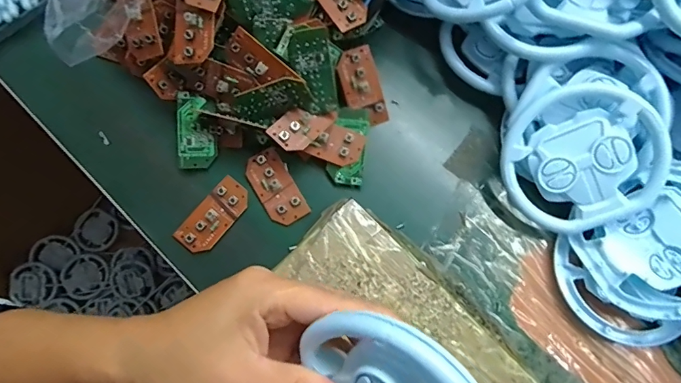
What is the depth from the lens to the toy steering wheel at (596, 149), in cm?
31.3
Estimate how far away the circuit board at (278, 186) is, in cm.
33.8
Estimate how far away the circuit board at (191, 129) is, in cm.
34.2
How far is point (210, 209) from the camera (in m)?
0.330
